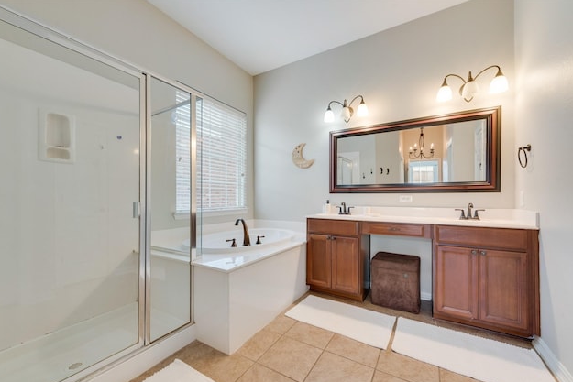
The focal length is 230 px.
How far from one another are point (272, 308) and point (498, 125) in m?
2.68

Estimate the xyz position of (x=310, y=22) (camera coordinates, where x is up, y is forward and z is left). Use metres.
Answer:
(1.84, 2.56, -0.26)

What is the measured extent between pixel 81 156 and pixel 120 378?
177 centimetres

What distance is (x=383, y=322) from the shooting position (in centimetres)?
204

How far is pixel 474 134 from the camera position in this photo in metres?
2.30

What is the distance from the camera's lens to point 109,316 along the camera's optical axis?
201cm

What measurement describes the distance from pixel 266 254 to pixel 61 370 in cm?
150

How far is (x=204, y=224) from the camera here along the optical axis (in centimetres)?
290

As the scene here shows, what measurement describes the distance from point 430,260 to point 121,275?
305cm

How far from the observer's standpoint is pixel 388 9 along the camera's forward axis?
2406mm

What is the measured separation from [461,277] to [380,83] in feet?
7.05

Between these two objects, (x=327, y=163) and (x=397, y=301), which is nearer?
(x=397, y=301)

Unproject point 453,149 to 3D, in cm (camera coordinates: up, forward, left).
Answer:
(42, 238, -168)

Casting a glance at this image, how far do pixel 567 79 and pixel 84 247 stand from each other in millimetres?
3682

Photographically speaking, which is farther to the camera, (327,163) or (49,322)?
(327,163)

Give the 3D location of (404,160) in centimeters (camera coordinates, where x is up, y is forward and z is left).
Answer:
(33, 259, -130)

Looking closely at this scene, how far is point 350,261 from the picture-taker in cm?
244

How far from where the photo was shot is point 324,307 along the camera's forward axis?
7.68 ft

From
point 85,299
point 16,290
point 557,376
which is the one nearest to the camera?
point 557,376

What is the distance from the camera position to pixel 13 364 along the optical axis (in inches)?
60.5

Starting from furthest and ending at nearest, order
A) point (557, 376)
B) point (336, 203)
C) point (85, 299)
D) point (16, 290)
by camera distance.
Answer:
1. point (336, 203)
2. point (85, 299)
3. point (16, 290)
4. point (557, 376)

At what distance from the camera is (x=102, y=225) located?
2172 mm

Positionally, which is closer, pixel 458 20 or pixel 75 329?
pixel 75 329
